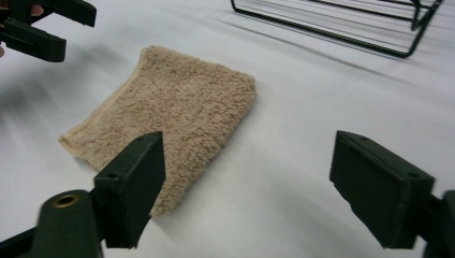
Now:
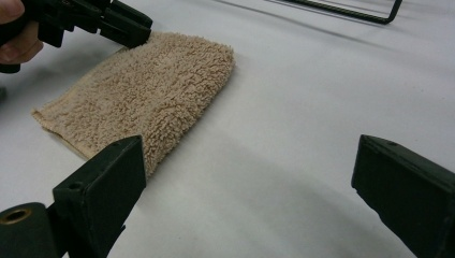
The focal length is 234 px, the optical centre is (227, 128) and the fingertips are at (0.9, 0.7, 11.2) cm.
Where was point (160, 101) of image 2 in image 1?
[187, 130]
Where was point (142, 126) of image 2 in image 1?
[171, 155]
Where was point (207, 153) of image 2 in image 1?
[232, 181]
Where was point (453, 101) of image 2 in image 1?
out of view
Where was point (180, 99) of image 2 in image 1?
[207, 128]
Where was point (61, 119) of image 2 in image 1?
[89, 147]
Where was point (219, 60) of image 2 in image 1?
[242, 89]
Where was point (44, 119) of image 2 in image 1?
[71, 146]
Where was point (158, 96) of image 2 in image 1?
[183, 124]
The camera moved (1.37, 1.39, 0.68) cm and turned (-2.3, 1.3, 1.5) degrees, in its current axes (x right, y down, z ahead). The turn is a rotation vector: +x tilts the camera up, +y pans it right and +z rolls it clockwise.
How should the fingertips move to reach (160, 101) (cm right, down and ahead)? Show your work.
Match in image 1: (187, 130)
Lens distortion: small
With the camera's turn undone = (187, 130) rotated by (2.3, -1.3, -1.5) degrees = (181, 122)
Shift in x = 181 - 160 = 21 px
Pixels from centre = 181 - 227 = -46 px
Depth = (focal length × move right - pixels from centre × move ahead) / shift = (234 × 1.37 - (-46) × 0.68) / 21 = (320.58 - (-31.28)) / 21 = 351.86 / 21 = 16.8 cm
Right of the camera = (x - centre x) × depth / focal length = (160 - 227) × 16.8 / 234 = -4.8 cm
Down from the camera = (y - centre y) × depth / focal length = (101 - 128) × 16.8 / 234 = -1.9 cm
Offset = (right, down, depth) - fingertips = (-4.8, -1.9, 16.8) - (0.9, 0.7, 11.2) = (-5.7, -2.6, 5.6) cm
Between the fingers? no
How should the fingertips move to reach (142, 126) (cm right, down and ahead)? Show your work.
Match in image 1: (171, 155)
Lens distortion: small
With the camera's turn undone = (171, 155) rotated by (2.3, -1.3, -1.5) degrees = (166, 147)
Shift in x = 166 - 142 = 24 px
Pixels from centre = 166 - 227 = -61 px
Depth = (focal length × move right - pixels from centre × move ahead) / shift = (234 × 1.37 - (-61) × 0.68) / 24 = (320.58 - (-41.48)) / 24 = 362.06 / 24 = 15.1 cm
Right of the camera = (x - centre x) × depth / focal length = (142 - 227) × 15.1 / 234 = -5.5 cm
Down from the camera = (y - centre y) × depth / focal length = (126 - 128) × 15.1 / 234 = -0.1 cm
Offset = (right, down, depth) - fingertips = (-5.5, -0.1, 15.1) - (0.9, 0.7, 11.2) = (-6.4, -0.8, 3.9) cm
Between the fingers? no
